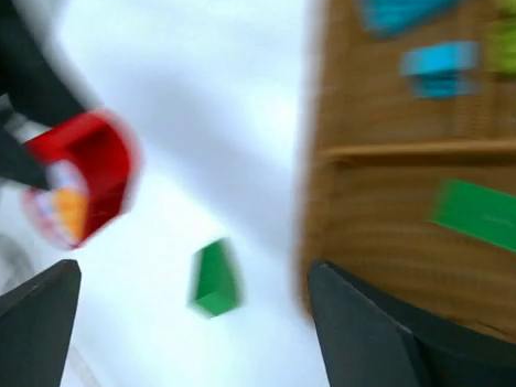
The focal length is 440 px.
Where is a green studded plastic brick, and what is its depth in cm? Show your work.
Position in the image: (505, 221)
Endpoints: (487, 242), (504, 193)
Apparent size = √((504 − 487)² + (242 − 193)²) = 52 px
True size ≈ 3.2 cm
Depth = focal length × true size / apparent size = 440 × 3.2 / 52 = 27.1 cm
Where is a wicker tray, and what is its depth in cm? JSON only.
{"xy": [387, 147], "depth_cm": 27.4}
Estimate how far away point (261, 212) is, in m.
0.403
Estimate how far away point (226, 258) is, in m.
0.420
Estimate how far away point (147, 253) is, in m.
0.498
